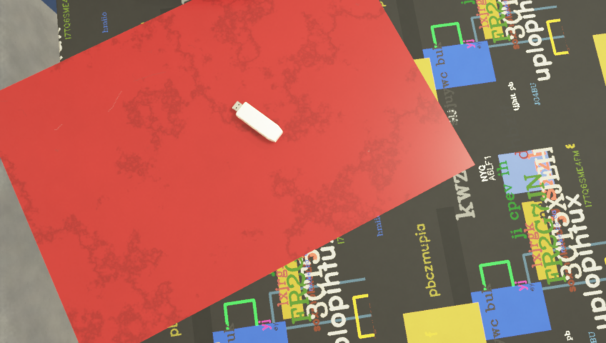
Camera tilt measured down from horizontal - 82°
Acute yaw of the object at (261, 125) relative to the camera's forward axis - 56°
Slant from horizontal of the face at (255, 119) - 0°
